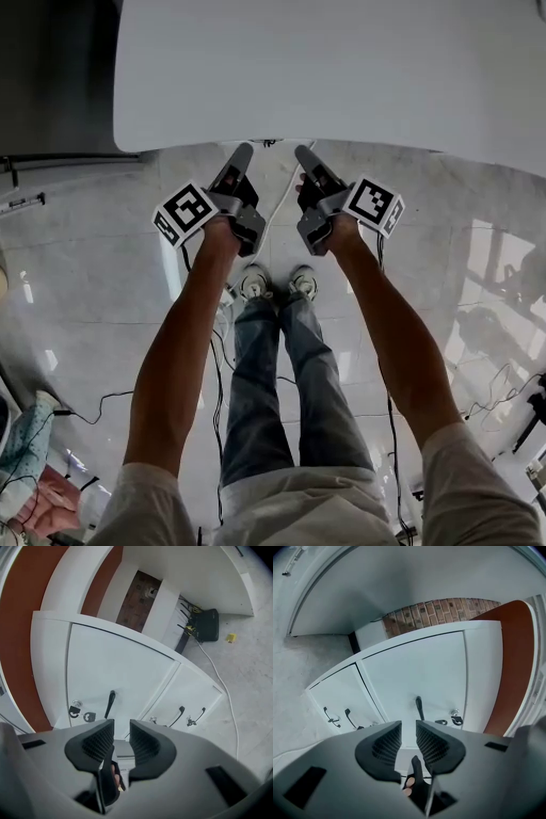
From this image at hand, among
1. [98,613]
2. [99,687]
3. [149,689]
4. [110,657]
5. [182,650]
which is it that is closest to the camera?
[110,657]

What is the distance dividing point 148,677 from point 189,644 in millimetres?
698

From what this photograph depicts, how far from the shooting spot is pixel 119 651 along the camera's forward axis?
0.112 meters

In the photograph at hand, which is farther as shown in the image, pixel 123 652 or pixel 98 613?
pixel 98 613

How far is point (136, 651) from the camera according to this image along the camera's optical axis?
4.63 inches

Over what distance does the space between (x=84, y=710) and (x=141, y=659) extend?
16.0 cm

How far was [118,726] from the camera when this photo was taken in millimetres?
206

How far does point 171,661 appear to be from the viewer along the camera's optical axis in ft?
0.458

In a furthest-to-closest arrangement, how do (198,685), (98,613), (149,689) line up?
(98,613) > (198,685) > (149,689)

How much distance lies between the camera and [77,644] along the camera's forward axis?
0.291ft

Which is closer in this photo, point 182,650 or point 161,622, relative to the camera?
point 161,622

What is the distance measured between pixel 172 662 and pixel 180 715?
0.157 meters

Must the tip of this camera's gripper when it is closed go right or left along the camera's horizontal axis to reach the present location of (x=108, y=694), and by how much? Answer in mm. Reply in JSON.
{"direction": "left", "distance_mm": 29}

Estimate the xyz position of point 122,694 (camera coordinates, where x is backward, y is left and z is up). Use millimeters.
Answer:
(-152, 27, -24)

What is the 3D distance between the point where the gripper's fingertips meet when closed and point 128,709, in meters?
0.072

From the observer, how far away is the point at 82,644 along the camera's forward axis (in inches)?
3.59

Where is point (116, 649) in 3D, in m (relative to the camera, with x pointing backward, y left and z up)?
(-0.109, 0.028, 0.048)

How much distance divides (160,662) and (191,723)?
1.091 ft

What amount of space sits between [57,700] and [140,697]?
17.3 cm

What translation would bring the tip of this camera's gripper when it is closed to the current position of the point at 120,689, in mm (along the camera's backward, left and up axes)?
(-40, 6, 38)

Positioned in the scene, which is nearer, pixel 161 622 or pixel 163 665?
pixel 163 665

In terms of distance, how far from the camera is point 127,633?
0.095 m

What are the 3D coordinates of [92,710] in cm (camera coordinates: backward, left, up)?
(-15.6, 9.5, -6.3)

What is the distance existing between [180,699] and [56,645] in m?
0.270

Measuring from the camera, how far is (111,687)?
138mm

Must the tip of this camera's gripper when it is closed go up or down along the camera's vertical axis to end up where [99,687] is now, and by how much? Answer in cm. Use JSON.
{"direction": "up", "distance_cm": 4.3}

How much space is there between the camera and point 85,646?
0.095 m
